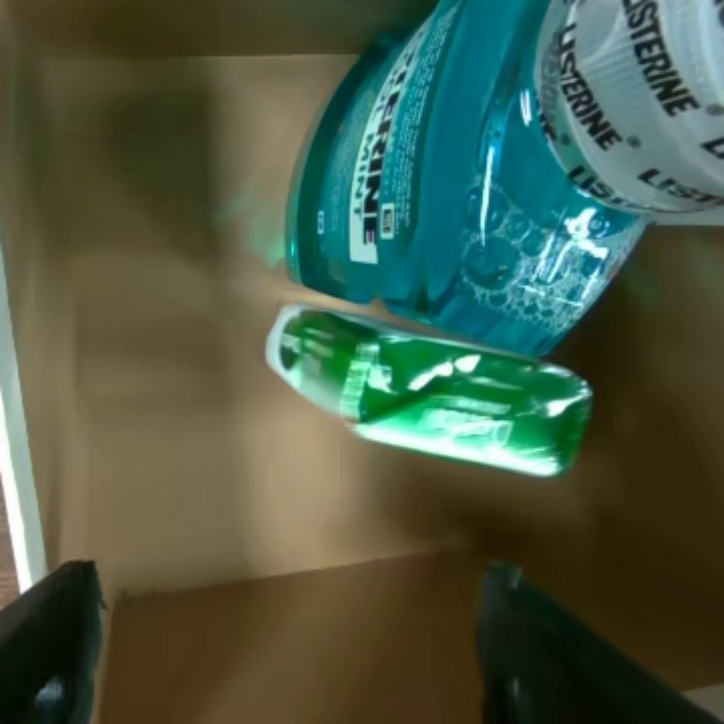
- fingertip line-up move for the blue mouthwash bottle (mm; positive means right and down): (29, -43)
- jaw tips to the blue mouthwash bottle forward along the approach axis (mm): 48
